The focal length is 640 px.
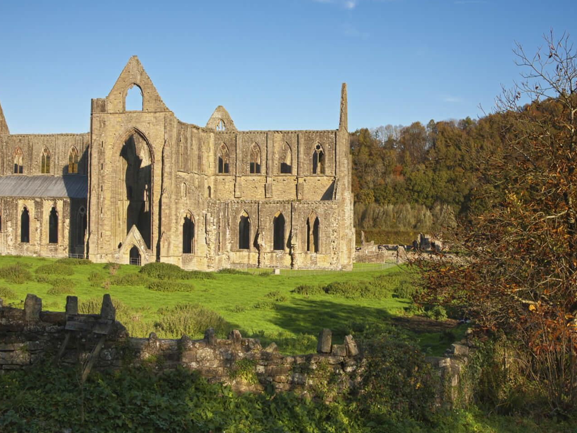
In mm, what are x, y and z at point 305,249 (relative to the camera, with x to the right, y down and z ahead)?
(1206, 2399, 46468)

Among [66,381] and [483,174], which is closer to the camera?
[66,381]

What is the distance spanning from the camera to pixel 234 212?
46.7m

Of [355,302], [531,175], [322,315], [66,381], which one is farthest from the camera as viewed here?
[355,302]

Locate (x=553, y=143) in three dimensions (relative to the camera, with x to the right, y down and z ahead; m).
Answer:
(5.06, -1.40, 12.28)

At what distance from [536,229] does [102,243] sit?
34.7 metres

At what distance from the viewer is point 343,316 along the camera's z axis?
21581 mm

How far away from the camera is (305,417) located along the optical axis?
940 centimetres

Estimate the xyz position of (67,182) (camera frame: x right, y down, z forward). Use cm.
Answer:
(-1751, -272, 5069)

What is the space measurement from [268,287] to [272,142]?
2321 cm

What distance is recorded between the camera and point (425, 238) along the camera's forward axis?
200 feet

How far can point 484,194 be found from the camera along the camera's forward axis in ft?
45.6

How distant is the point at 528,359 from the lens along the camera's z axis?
12.3 meters

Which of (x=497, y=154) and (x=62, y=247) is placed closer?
(x=497, y=154)

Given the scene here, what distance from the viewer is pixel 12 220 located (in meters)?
48.0

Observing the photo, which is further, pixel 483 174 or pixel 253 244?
pixel 253 244

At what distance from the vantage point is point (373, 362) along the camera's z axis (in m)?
10.1

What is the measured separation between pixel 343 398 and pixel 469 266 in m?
4.68

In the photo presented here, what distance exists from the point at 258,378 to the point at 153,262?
30591 mm

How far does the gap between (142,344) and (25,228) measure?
45.9 meters

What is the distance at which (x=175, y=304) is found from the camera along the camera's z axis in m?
21.8

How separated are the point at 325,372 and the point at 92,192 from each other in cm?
3587

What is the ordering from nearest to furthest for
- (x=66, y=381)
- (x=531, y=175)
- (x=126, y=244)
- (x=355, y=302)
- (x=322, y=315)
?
(x=66, y=381) → (x=531, y=175) → (x=322, y=315) → (x=355, y=302) → (x=126, y=244)
